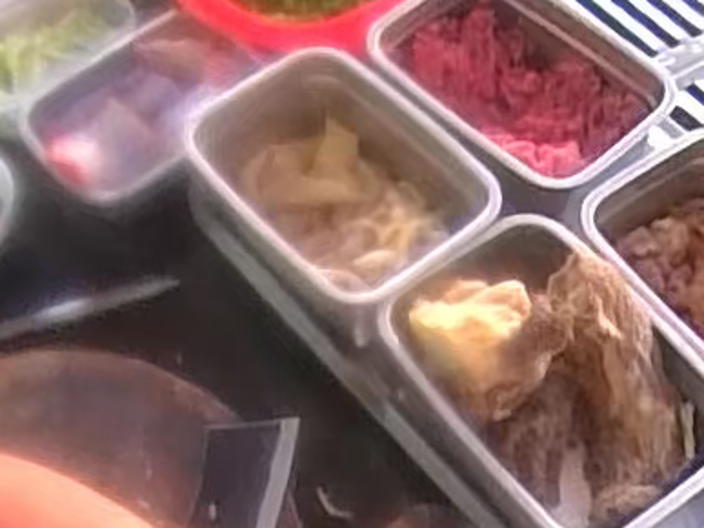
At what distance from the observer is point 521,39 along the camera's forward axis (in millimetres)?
856

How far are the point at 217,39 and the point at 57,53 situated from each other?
0.138m

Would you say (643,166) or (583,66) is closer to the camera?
(643,166)

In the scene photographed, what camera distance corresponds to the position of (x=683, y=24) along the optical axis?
1.963 metres

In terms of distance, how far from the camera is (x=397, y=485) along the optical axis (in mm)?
751

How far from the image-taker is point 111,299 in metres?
0.810

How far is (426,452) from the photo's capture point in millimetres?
719

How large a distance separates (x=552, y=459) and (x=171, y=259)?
1.035ft

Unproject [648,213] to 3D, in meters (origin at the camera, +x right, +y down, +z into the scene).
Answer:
(0.209, -0.035, 0.778)

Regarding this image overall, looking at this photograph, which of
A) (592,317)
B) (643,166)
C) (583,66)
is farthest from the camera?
(583,66)

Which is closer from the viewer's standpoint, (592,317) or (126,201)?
(592,317)

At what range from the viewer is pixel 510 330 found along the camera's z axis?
2.152ft

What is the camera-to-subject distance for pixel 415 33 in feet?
2.812

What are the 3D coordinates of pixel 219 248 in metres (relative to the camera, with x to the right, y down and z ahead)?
(-0.096, -0.011, 0.802)

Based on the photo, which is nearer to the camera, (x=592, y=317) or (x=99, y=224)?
(x=592, y=317)

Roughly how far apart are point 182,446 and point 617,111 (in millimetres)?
391

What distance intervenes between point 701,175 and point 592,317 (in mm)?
169

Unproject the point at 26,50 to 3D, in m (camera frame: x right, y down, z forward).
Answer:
(-0.269, -0.177, 0.915)

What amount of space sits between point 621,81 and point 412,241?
205mm

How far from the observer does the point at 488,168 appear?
76.1 centimetres

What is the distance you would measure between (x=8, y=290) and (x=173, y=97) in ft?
0.627

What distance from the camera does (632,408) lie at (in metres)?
0.673

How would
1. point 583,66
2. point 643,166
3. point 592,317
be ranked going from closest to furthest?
point 592,317 → point 643,166 → point 583,66
